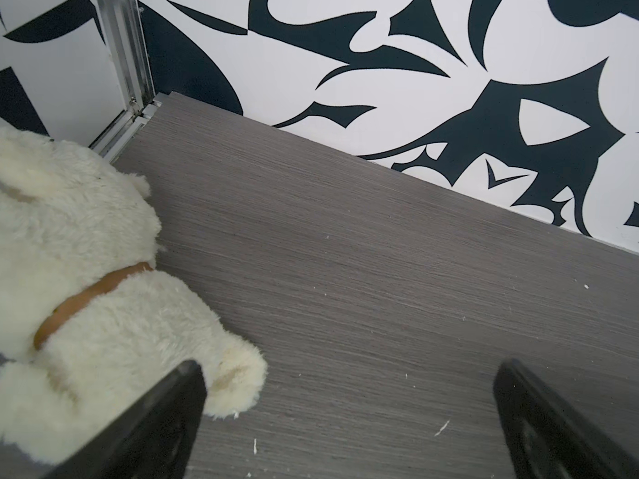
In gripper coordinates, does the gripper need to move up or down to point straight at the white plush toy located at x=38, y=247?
down
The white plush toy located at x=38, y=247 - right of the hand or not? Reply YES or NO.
NO
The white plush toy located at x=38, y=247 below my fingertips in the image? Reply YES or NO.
NO
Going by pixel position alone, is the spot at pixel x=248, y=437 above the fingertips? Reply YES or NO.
NO
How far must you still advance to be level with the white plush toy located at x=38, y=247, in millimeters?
106 millimeters
